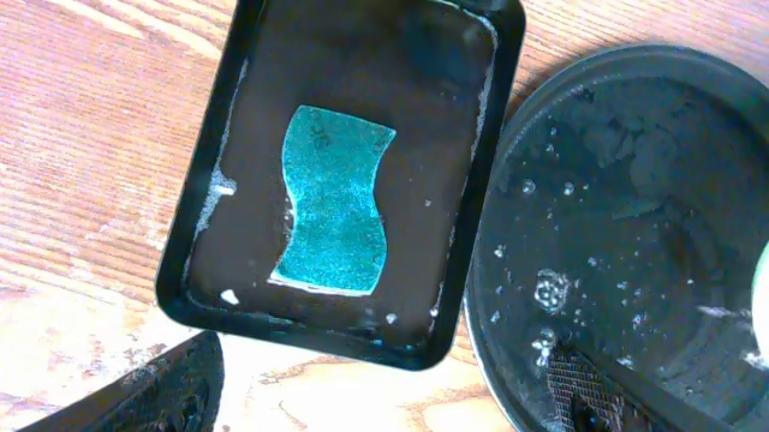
Prompt: 9cm forward along the gripper axis — would that still leave it short of the sponge?
Response: yes

Prompt: Does the sponge appear on the left or right relative to the tool tip?
Response: left

